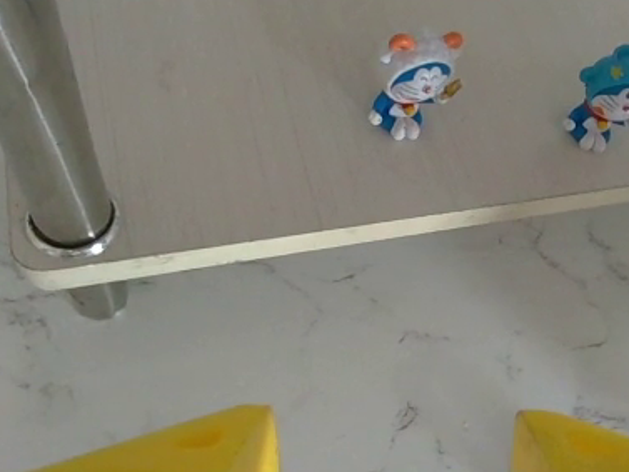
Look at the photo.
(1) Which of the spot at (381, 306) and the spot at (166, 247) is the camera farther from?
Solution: The spot at (381, 306).
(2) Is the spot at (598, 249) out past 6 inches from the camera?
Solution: Yep.
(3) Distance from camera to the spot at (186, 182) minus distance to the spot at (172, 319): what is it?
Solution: -1.6 inches.
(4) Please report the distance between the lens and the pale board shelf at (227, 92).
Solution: 10.8 inches.
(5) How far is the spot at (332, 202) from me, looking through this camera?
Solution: 10.1 inches.
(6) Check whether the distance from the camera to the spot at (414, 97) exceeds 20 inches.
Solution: Nope.
